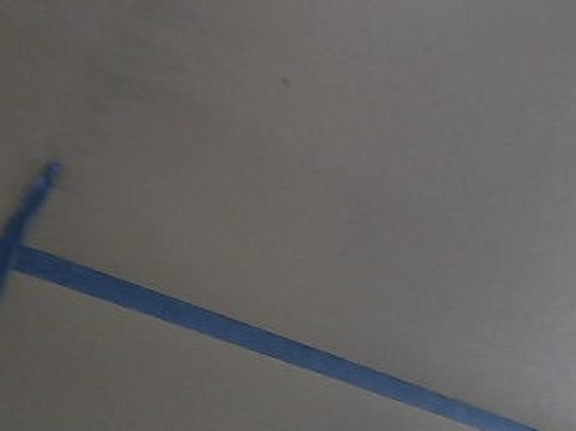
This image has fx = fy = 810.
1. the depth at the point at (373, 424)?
38.1 centimeters
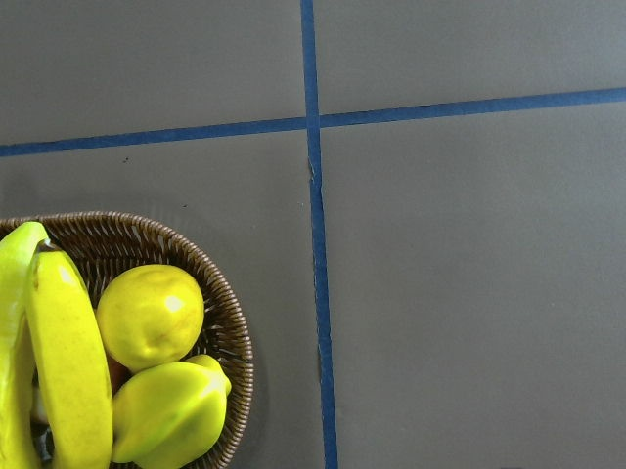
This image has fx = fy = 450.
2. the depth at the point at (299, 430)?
35.6 centimeters
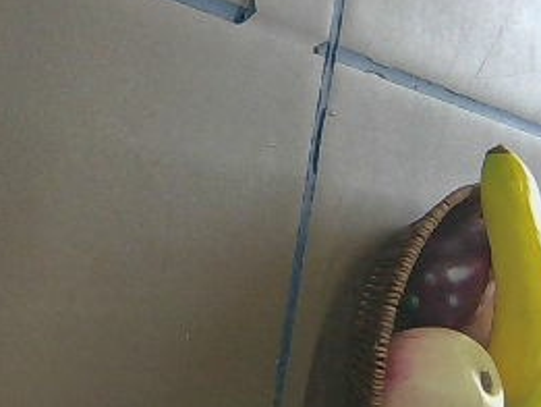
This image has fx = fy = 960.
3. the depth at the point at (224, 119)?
51.4 centimeters
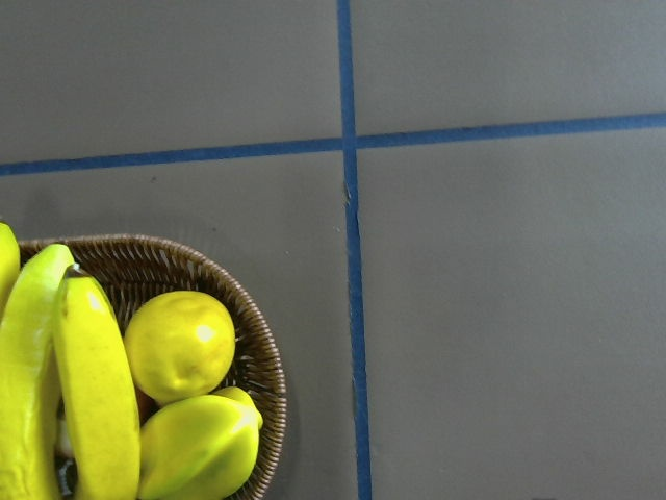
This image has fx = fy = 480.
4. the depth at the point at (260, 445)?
33.0 centimeters
